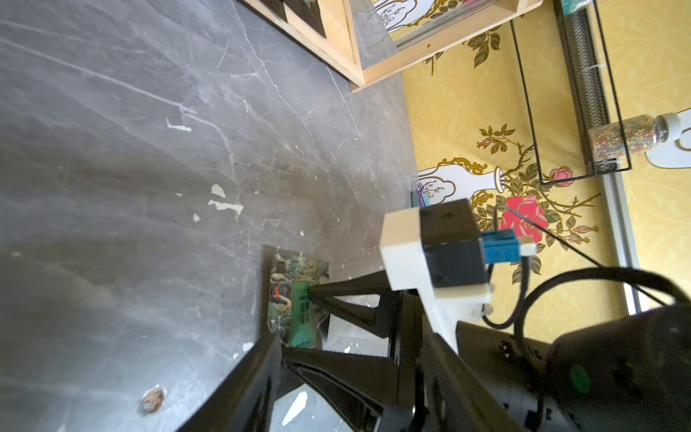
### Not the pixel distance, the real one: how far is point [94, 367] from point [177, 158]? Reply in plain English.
I get 3.7 inches.

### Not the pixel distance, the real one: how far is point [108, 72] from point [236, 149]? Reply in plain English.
I get 2.7 inches.

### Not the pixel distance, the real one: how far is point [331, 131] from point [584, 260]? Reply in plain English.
I get 26.3 inches.

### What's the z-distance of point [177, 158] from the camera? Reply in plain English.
It's about 5.3 inches away.

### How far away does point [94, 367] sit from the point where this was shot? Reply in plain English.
Depth: 3.8 inches.

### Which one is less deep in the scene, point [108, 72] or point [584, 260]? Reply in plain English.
Point [108, 72] is nearer.

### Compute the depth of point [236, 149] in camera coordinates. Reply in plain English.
It's 6.7 inches away.

